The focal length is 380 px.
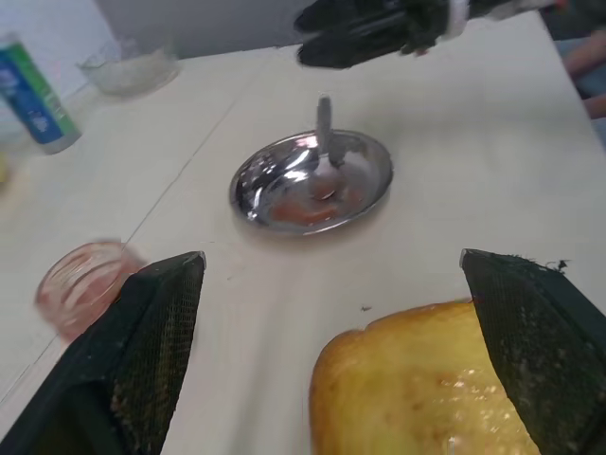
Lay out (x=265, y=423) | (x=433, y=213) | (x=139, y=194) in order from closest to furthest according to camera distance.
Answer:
(x=265, y=423) < (x=433, y=213) < (x=139, y=194)

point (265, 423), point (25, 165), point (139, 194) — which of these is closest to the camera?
point (265, 423)

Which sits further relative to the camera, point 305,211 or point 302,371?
point 305,211

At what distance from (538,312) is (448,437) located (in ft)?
0.393

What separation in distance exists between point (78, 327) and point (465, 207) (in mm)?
264

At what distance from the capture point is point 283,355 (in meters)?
0.231

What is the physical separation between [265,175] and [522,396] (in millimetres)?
301

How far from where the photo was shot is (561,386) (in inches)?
2.44

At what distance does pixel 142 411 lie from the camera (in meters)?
0.065

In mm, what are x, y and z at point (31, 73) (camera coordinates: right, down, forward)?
(-352, -204, 490)

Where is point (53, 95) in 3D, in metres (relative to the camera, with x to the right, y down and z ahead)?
(-0.345, -0.187, 0.522)

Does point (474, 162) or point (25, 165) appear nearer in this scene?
point (474, 162)

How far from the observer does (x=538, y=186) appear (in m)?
0.282

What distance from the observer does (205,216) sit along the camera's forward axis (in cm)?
35.1

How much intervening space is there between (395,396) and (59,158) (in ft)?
1.793

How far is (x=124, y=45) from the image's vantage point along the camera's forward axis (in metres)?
0.731

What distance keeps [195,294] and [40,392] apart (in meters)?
0.040

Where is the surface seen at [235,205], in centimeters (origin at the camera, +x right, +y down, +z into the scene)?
(-5.5, -2.0, 31.6)

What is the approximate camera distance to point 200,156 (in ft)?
1.435

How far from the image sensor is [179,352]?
0.082 m

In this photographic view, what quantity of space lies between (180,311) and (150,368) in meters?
0.016

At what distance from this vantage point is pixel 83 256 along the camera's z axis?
21.5 cm

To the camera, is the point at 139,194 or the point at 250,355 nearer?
the point at 250,355
